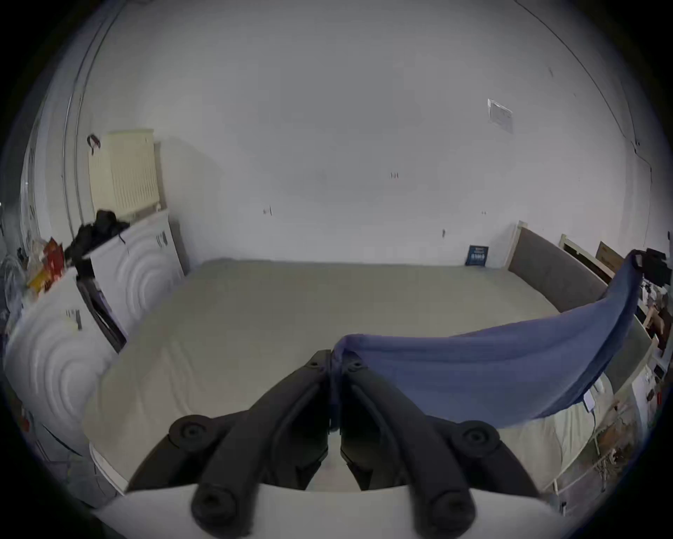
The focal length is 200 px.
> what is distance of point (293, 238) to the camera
The camera is 1035mm from point (293, 238).
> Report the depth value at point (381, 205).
That's 958mm.
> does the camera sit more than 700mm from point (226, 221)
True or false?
true
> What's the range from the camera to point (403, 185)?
It's about 904mm away.
